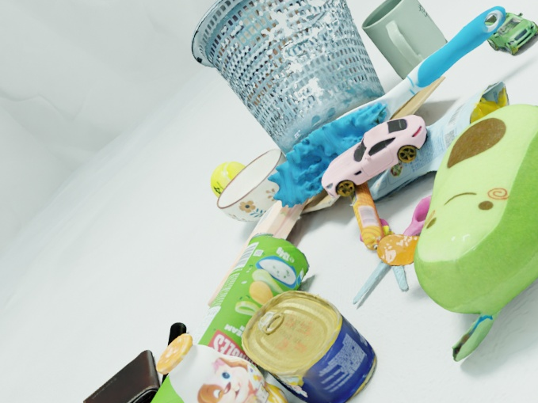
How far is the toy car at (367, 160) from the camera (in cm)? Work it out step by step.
Opposite edges: (321, 184), (426, 125)
Actual size ~ 12.0 cm
Apparent size = sqrt((426 - 321)**2 + (184 - 125)**2) = 120 px
Focal length ~ 730 px
Depth = focal length * actual size / apparent size = 730 * 12.0 / 120 = 73.0 cm
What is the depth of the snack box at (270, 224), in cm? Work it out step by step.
Opposite edges: (285, 205), (212, 302)
Actual size ~ 14.2 cm
Apparent size = sqrt((285 - 212)**2 + (302 - 205)**2) = 121 px
Depth = focal length * actual size / apparent size = 730 * 14.2 / 121 = 85.7 cm
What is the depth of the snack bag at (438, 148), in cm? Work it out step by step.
Opposite edges: (375, 199), (502, 81)
Actual size ~ 17.9 cm
Apparent size = sqrt((502 - 375)**2 + (199 - 81)**2) = 173 px
Depth = focal length * actual size / apparent size = 730 * 17.9 / 173 = 75.5 cm
